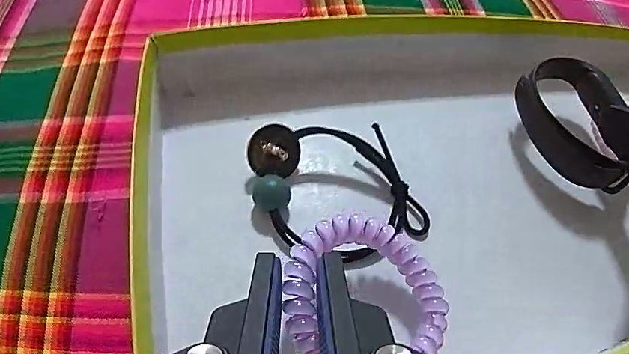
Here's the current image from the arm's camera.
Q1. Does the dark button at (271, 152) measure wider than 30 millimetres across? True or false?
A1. false

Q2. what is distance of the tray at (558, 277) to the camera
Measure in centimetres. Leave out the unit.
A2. 15.3

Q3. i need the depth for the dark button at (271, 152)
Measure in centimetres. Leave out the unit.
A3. 16.3

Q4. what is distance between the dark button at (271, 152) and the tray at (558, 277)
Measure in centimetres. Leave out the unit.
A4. 12.0

